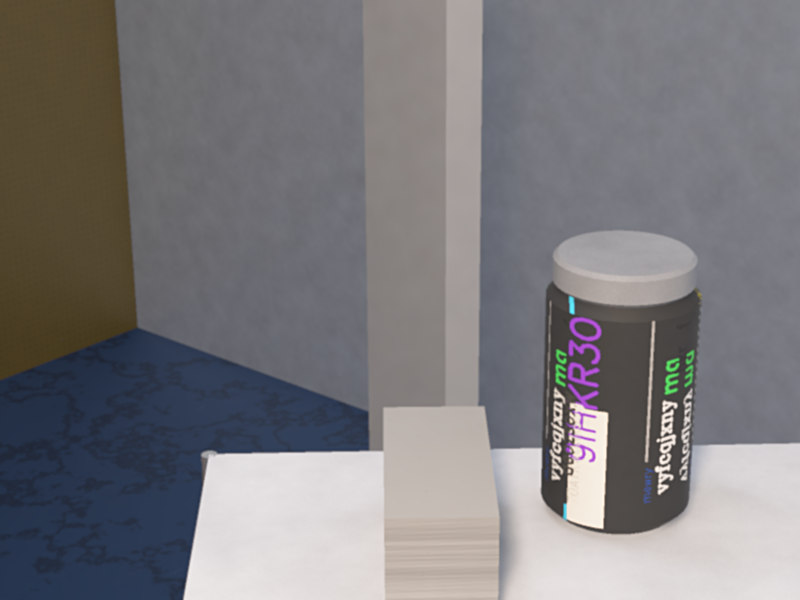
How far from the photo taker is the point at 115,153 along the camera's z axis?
14.900ft

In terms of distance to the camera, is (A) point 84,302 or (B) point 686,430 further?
(A) point 84,302

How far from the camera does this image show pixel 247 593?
738mm

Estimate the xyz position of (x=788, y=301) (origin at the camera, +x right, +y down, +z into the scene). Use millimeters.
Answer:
(770, 3, 3330)

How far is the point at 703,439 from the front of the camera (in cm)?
356.3

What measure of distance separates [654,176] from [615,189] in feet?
0.34

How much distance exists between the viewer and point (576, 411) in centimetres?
76.4

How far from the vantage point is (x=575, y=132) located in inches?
139.99

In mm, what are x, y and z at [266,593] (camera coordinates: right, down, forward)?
(-59, 129, 738)

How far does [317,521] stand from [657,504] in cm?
16.0

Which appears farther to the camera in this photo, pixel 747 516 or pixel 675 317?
pixel 747 516

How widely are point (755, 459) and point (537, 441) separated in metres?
3.03

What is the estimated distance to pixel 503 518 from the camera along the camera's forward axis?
800mm

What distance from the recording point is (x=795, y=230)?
10.742 feet

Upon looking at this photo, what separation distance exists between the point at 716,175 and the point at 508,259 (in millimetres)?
594

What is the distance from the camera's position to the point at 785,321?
3348mm

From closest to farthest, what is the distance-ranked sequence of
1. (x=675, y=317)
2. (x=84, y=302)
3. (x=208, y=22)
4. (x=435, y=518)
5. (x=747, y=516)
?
(x=435, y=518) → (x=675, y=317) → (x=747, y=516) → (x=208, y=22) → (x=84, y=302)

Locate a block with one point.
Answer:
[439, 505]
